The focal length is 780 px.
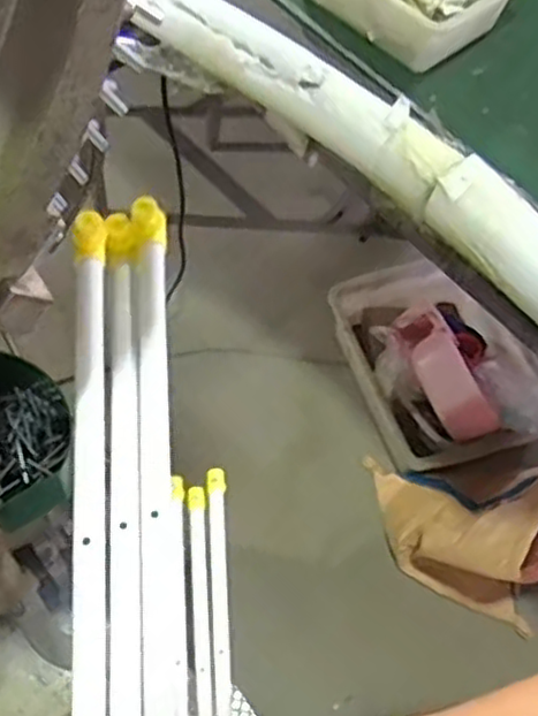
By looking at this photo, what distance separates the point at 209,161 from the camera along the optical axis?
2.092 metres

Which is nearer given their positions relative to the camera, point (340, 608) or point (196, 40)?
point (196, 40)

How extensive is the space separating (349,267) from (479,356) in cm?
39.0

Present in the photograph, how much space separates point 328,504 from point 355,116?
90.7 cm

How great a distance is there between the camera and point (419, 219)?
0.878 meters

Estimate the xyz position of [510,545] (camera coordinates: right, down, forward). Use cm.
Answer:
(38.5, 30.0, 122.6)

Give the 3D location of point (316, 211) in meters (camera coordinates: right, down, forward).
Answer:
(0.120, -0.372, 2.082)

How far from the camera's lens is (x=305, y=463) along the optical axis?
162.8 cm

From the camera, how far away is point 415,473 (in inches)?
61.50

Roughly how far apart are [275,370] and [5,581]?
3.889ft

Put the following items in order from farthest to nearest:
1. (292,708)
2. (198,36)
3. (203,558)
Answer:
1. (292,708)
2. (198,36)
3. (203,558)

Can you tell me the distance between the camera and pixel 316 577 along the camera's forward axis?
1.479m

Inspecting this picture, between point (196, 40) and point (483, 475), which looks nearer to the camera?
point (196, 40)

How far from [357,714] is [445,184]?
38.06 inches

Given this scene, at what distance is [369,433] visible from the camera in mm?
1691

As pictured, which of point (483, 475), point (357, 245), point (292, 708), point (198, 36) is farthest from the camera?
point (357, 245)

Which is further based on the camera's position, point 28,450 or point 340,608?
point 340,608

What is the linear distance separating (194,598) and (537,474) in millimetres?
803

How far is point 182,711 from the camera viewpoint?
29.53 inches

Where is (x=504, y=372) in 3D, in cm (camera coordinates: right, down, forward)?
(49.1, 3.6, 165.8)

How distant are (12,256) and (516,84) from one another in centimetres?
83.8

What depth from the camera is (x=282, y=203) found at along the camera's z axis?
6.920 ft

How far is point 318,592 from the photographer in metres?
1.460
